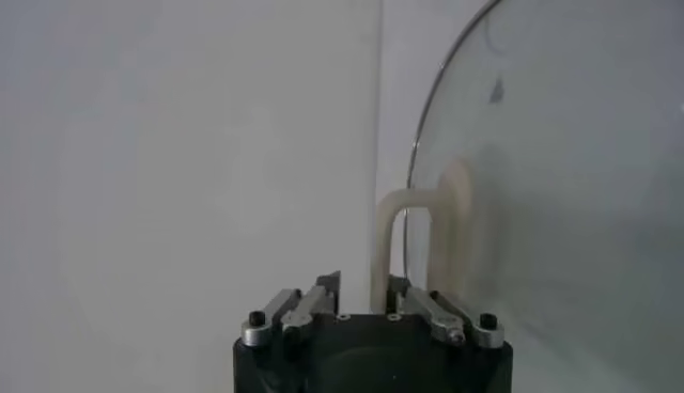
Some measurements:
camera to pixel <190, 43> distance pls
Report lengths in cm.
Answer:
Roughly 41.5 cm.
What depth would a depth sensor at the camera report for pixel <62, 177> (cm)?
Answer:
Maybe 42.6 cm.
Tell me if pixel <306, 112> is farther away than pixel <610, 146>. Write 1 for yes and 0 for no.
Answer:
1
Give me the difference in range between pixel <279, 211> and pixel <555, 59>, the first being farther. Report lengths in cm.
Answer:
Around 32.7 cm deeper.
